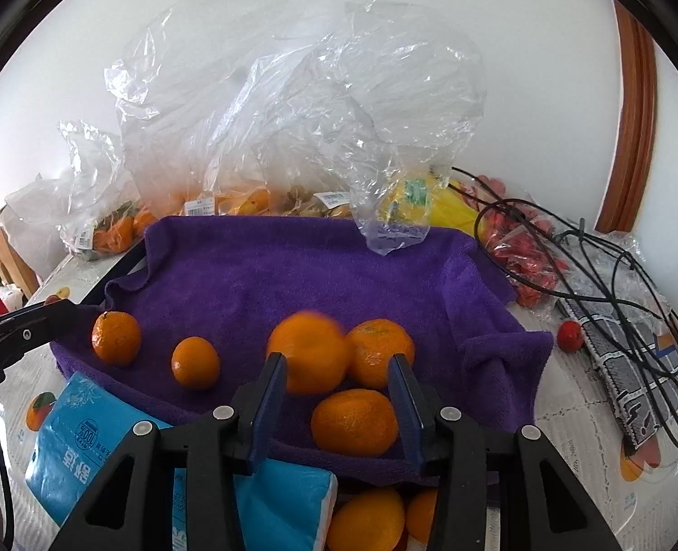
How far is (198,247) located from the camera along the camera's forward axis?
0.279 meters

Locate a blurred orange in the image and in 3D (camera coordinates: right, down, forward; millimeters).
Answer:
(308, 352), at (-15, 38, 133)

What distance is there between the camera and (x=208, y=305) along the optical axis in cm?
21.5

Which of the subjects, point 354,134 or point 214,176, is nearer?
point 354,134

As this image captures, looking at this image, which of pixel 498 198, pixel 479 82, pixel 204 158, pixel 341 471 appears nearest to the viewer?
pixel 341 471

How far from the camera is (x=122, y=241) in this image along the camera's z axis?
0.292 m

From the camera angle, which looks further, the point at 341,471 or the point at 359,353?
the point at 359,353

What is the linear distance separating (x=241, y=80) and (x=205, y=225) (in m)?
0.158

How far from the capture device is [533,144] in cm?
31.2

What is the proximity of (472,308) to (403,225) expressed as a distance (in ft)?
0.284

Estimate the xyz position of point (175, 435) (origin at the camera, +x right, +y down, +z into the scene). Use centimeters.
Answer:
(-5.0, 4.8, 6.4)

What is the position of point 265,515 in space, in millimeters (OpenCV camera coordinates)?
(-24, 76, 62)

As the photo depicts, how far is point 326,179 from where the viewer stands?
0.283 meters

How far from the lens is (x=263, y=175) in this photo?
0.879ft

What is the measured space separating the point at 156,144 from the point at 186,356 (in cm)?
19.0

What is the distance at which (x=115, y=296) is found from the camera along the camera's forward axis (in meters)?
0.200

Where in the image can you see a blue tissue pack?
(76, 434)

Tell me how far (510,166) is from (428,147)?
0.791 ft

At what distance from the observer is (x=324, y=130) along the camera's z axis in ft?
0.675
